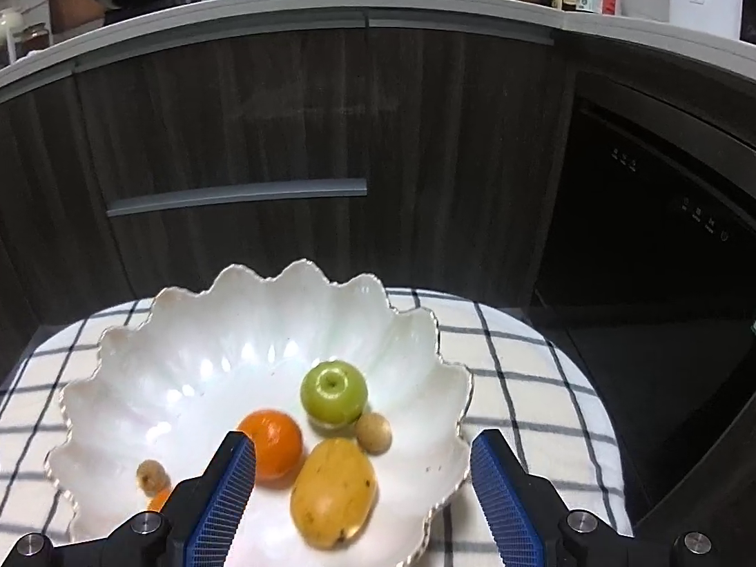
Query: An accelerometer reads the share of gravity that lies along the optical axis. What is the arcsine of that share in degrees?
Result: 35
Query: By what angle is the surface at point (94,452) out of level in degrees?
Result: 57
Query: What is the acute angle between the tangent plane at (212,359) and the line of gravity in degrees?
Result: 50
